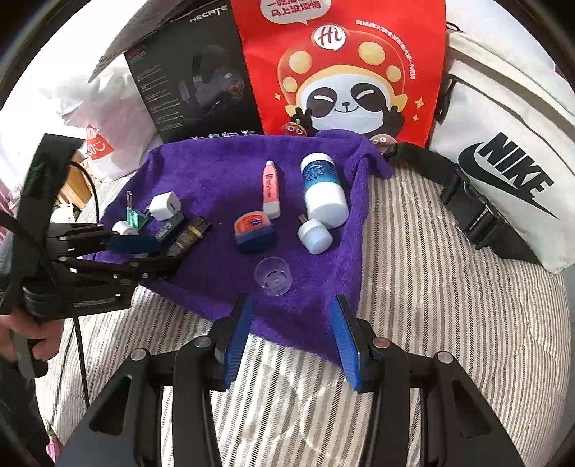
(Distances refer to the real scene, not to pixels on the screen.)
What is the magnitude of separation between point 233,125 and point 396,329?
33.3cm

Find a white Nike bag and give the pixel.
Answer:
(502,161)

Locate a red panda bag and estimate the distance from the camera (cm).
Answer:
(345, 71), 18.1 cm

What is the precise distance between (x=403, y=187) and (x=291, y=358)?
21.4cm

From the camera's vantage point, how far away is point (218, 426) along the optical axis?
0.12 meters

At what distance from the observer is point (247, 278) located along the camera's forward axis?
187 mm

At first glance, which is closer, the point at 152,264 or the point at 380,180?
the point at 152,264

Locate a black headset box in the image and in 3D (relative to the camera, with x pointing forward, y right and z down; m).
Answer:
(194, 79), at (0.228, -0.140, -0.236)

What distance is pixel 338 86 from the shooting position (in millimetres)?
198

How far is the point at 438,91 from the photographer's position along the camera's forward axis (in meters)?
0.17

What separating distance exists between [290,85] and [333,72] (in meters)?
0.05

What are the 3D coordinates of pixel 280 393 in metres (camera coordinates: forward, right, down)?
(0.136, -0.009, 0.110)

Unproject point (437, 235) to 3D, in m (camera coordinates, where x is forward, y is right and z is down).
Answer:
(0.188, 0.145, -0.008)

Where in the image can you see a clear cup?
(273,276)

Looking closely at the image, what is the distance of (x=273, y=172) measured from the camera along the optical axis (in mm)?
241

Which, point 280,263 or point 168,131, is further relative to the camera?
point 168,131

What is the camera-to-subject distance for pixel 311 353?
0.15 metres

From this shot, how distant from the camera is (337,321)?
0.10 metres

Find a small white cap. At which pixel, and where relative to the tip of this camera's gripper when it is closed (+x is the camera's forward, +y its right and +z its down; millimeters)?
(314,235), offset (48, 17, -44)

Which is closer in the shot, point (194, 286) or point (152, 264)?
point (152, 264)

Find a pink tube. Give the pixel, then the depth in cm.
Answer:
(271,188), 22.6 cm

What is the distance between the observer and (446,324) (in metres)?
0.14

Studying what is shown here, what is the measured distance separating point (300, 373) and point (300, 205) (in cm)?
15.5
